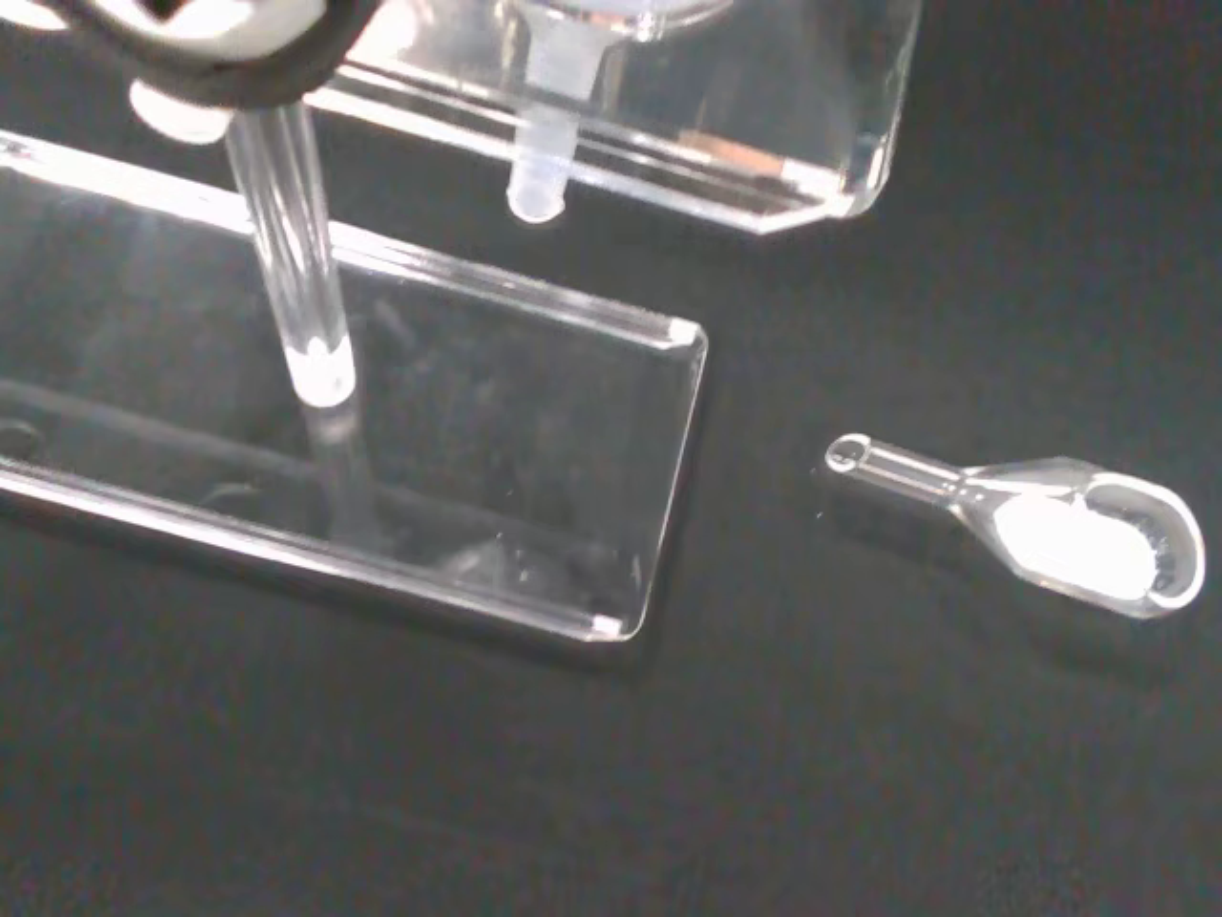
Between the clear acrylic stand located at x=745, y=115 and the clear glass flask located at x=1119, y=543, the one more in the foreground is the clear acrylic stand.
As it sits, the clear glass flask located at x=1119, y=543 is 2 cm tall.
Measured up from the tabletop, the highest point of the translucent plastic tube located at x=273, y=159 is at 12 cm.
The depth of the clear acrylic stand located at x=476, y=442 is 32 cm.
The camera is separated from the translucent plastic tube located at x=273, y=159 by 21 cm.
